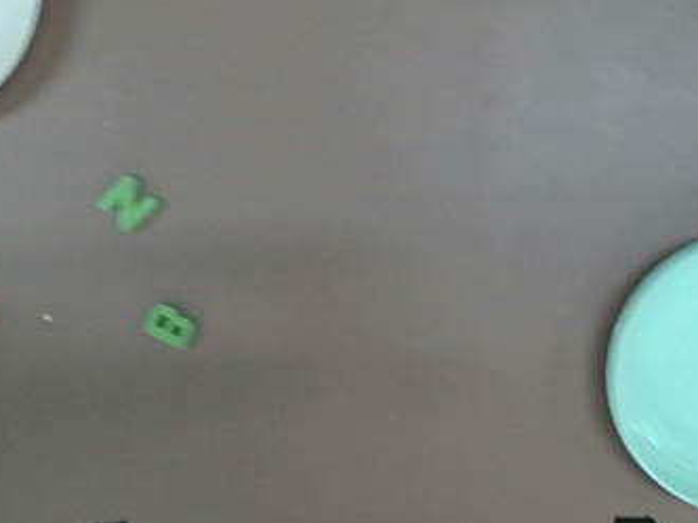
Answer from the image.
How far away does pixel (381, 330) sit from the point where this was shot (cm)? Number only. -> 57.9
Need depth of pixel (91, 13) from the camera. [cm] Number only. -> 56.9
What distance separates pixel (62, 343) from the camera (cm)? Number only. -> 60.0
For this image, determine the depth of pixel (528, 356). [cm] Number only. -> 57.2
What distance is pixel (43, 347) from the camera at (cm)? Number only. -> 60.1
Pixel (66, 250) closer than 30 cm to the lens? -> No.
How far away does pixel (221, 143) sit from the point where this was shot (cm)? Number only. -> 57.3
